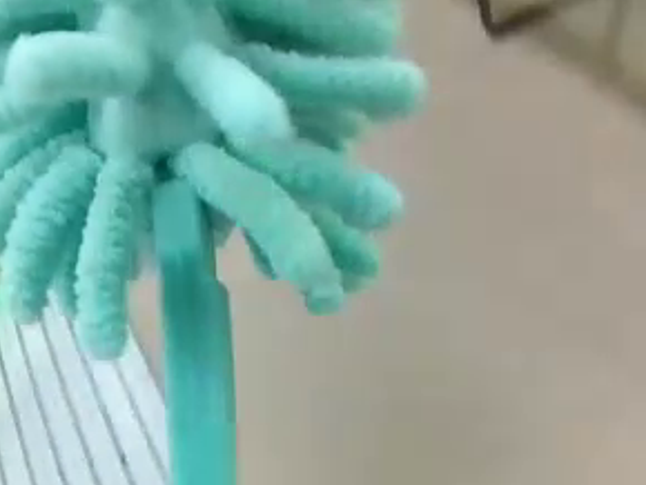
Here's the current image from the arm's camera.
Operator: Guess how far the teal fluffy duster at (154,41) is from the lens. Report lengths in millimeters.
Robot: 98 mm
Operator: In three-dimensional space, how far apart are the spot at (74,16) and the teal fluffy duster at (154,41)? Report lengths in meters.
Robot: 0.013 m
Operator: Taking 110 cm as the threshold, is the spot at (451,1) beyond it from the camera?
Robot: no
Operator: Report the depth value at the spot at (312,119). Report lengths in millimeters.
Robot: 116 mm
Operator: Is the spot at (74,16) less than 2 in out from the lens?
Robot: no
